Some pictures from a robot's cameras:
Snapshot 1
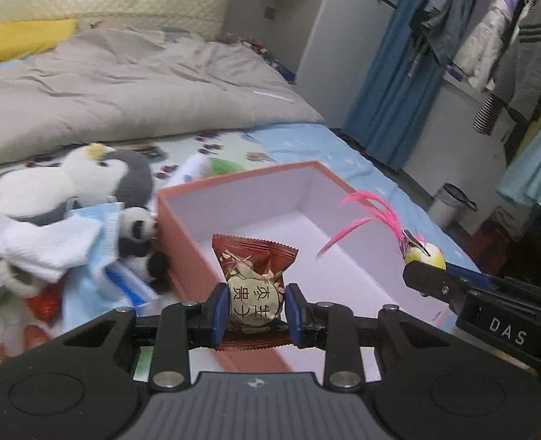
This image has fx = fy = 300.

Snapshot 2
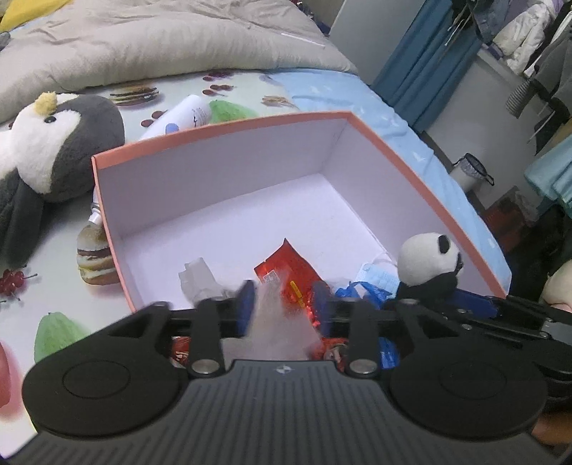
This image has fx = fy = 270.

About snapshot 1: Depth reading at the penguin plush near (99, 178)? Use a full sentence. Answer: In camera coordinates, the penguin plush near (99, 178) has a depth of 36.5 cm.
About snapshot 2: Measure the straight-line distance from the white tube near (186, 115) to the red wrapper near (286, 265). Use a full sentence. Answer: Taking depth into account, the white tube near (186, 115) and the red wrapper near (286, 265) are 23.7 cm apart.
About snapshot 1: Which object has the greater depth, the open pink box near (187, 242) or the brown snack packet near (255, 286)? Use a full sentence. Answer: For the open pink box near (187, 242) versus the brown snack packet near (255, 286), the deeper object is the open pink box.
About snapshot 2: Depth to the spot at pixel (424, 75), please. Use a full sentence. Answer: The camera is separated from the spot at pixel (424, 75) by 164.4 cm.
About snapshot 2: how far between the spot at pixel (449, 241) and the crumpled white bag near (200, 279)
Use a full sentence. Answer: Measured point to point, the spot at pixel (449, 241) and the crumpled white bag near (200, 279) are 23.2 cm apart.
